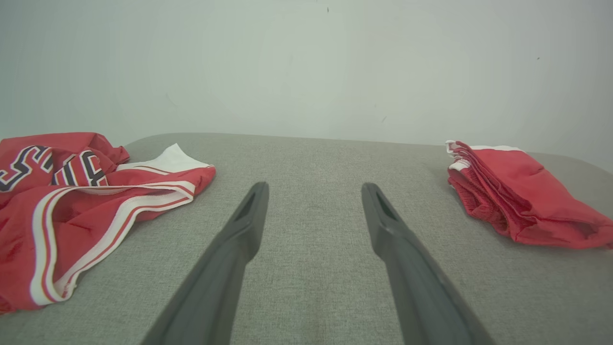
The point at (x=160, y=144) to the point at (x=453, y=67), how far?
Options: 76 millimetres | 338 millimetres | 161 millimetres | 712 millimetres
712 millimetres
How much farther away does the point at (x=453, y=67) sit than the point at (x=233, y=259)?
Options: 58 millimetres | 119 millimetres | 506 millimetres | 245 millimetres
506 millimetres
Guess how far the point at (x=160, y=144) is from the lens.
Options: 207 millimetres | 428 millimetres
428 millimetres
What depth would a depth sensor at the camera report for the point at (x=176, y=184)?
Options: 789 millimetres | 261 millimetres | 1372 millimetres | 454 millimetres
261 millimetres
